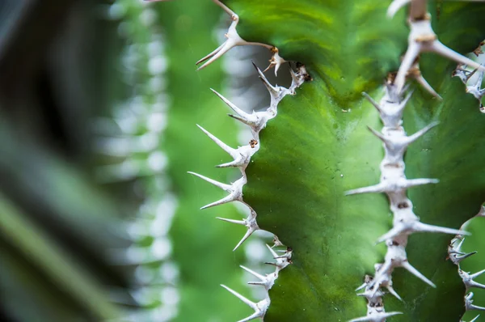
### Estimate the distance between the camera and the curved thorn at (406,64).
Around 15.3 centimetres.

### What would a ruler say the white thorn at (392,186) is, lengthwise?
Around 1.8 centimetres.

